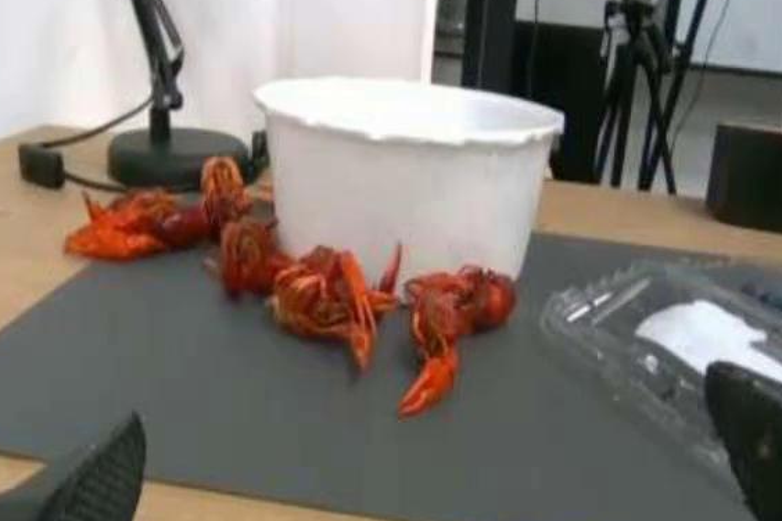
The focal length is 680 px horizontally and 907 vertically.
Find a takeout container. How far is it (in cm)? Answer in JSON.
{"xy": [386, 162], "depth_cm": 40.7}
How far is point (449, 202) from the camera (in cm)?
41.6
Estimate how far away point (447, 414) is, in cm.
34.0
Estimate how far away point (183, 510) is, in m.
0.27
